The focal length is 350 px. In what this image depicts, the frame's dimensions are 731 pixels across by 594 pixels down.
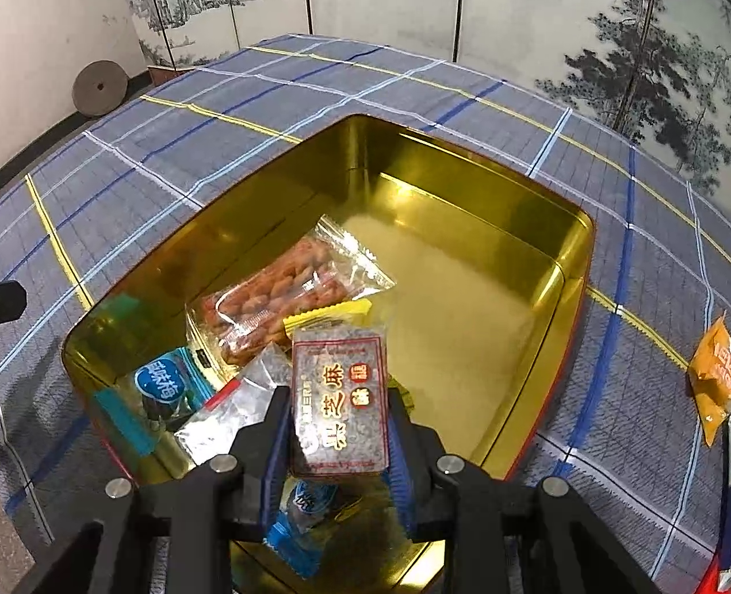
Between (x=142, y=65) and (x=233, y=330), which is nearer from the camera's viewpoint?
(x=233, y=330)

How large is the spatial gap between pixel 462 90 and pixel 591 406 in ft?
1.27

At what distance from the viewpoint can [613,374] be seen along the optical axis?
16.7 centimetres

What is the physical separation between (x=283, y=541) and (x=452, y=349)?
0.12m

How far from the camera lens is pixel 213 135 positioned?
0.30m

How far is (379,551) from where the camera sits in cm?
12.0

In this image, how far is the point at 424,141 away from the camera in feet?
0.69

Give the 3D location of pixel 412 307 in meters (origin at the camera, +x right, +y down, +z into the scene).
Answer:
(0.026, 0.006, 0.191)

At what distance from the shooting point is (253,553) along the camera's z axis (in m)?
0.12

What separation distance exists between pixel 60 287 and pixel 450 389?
0.28m

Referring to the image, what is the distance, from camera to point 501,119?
0.34 m

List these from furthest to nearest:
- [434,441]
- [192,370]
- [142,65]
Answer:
[142,65] → [192,370] → [434,441]

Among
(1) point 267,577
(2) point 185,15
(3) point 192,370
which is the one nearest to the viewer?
(1) point 267,577

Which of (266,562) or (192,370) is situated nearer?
(266,562)

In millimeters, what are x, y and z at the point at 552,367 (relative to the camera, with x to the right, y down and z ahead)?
(77, 28, 129)

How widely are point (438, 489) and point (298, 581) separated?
0.305ft

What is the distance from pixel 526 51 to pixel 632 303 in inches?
33.23

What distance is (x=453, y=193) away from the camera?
0.751 feet

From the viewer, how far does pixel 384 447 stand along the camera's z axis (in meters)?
0.10

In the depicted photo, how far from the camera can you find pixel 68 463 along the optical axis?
12.6 cm

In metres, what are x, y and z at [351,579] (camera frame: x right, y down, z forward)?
(-0.003, 0.116, 0.112)

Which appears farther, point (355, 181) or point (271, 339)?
point (355, 181)

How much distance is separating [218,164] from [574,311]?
0.28 metres
